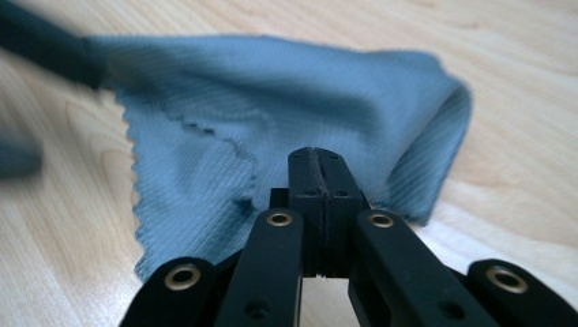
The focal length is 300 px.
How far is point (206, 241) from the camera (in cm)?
10.7
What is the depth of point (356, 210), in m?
0.08
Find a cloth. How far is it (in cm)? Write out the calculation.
Location: (233, 100)
Edge pixels: (135, 155), (467, 90)
Apparent size = sqrt((467 - 135)**2 + (155 - 90)**2) = 338 px
Actual size ~ 14.9 cm
Depth = focal length * actual size / apparent size = 300 * 14.9 / 338 = 13.2 cm
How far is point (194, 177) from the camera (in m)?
0.13
